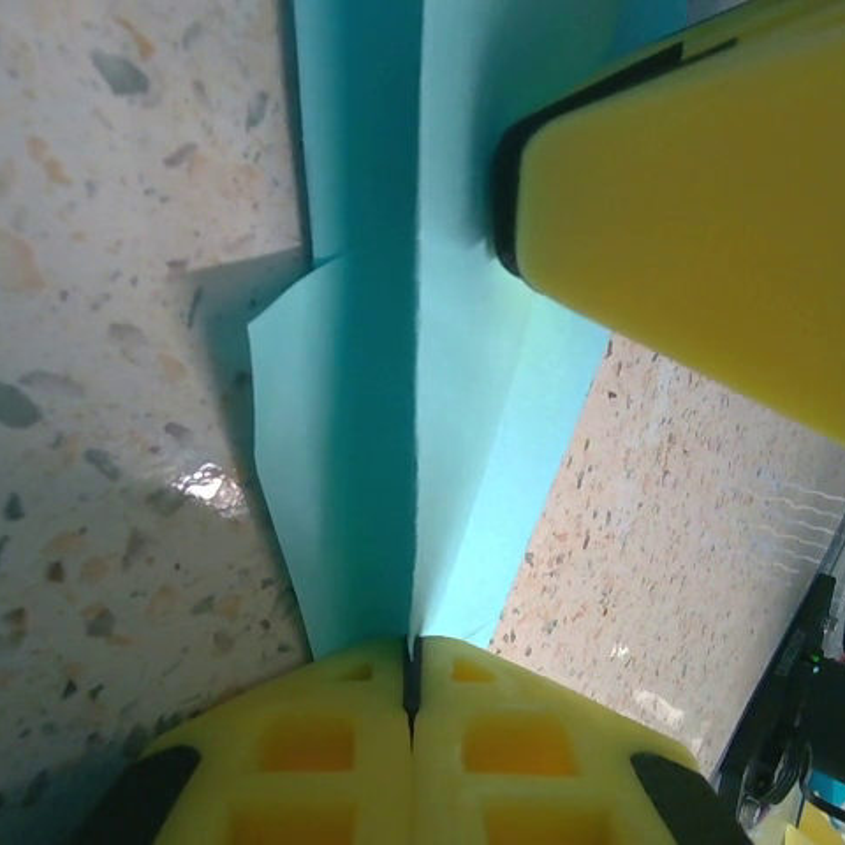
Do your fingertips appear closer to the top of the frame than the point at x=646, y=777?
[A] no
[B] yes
[B] yes
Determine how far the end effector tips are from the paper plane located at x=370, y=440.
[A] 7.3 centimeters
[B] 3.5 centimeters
[B] 3.5 centimeters
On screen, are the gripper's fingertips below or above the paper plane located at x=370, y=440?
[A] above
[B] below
[B] below
